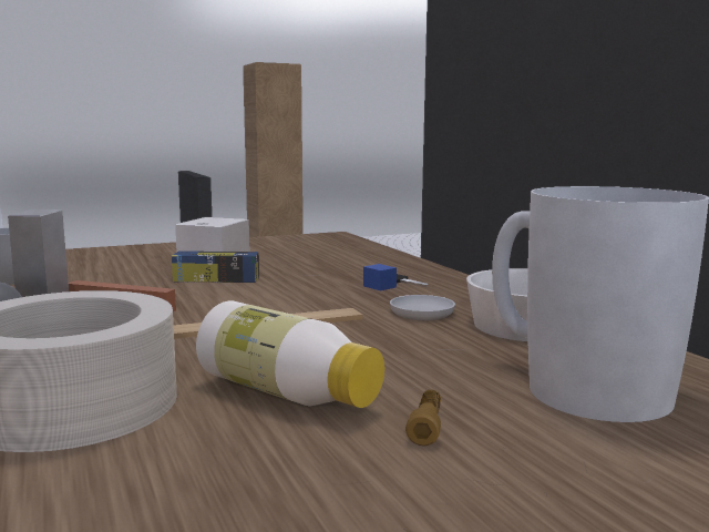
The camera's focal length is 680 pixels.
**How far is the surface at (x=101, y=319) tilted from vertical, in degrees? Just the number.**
0

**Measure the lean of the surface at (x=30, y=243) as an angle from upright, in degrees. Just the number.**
0

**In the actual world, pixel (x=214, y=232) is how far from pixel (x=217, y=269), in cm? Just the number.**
8.0

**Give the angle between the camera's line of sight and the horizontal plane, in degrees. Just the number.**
12

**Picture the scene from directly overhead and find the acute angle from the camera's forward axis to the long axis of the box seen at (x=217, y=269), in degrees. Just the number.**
88

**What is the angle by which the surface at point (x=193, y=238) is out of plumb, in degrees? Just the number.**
0

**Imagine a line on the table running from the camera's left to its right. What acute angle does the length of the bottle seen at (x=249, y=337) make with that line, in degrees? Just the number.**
38

